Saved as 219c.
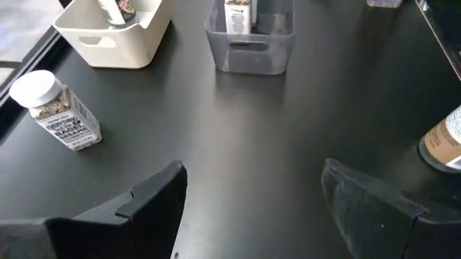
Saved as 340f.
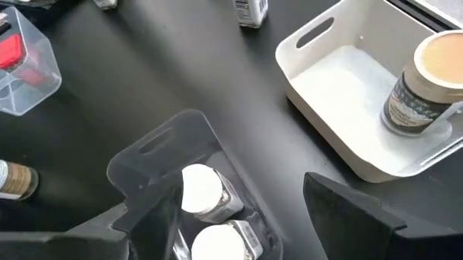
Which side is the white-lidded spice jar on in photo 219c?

left

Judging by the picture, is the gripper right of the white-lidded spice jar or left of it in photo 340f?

left

